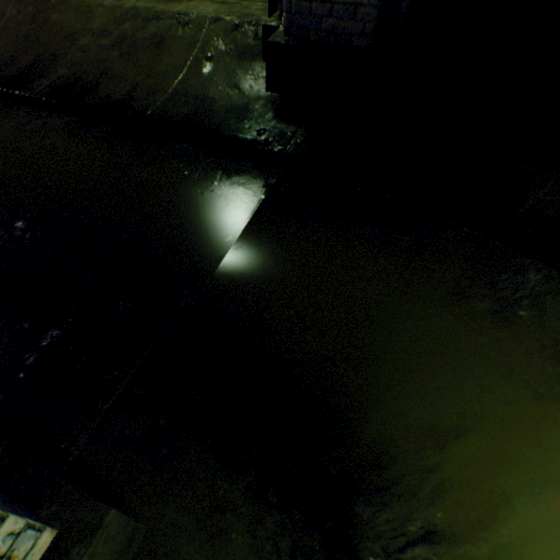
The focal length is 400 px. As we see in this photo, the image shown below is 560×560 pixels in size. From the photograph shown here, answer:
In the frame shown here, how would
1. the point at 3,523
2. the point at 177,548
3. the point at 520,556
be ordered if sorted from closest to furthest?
the point at 3,523 < the point at 177,548 < the point at 520,556

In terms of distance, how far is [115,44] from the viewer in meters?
3.70

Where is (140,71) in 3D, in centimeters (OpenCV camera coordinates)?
(-132, -194, 352)

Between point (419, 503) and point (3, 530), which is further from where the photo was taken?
point (419, 503)

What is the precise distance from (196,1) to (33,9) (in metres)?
1.89

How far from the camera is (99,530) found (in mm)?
1047

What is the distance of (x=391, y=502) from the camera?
5.45 ft

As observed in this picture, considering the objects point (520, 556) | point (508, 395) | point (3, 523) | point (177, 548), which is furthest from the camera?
point (508, 395)

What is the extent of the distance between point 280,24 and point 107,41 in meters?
1.83

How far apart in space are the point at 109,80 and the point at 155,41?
23.4 inches

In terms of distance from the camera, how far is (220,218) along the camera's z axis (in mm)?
2615

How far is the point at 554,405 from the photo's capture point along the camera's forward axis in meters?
1.93

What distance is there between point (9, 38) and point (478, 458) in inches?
217

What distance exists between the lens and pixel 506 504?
1.68 metres

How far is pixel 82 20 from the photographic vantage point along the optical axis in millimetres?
3841

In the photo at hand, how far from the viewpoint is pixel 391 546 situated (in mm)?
1570

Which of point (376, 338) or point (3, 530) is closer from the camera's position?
point (3, 530)

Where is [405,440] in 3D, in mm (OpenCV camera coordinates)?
(521, 684, 1805)

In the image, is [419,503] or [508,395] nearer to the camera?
[419,503]

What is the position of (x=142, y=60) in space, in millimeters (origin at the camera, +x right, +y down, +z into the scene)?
(-1319, -2084, 3581)

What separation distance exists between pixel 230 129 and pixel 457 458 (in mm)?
2555

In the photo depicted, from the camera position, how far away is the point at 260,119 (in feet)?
10.2

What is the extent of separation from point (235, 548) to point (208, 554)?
91 millimetres
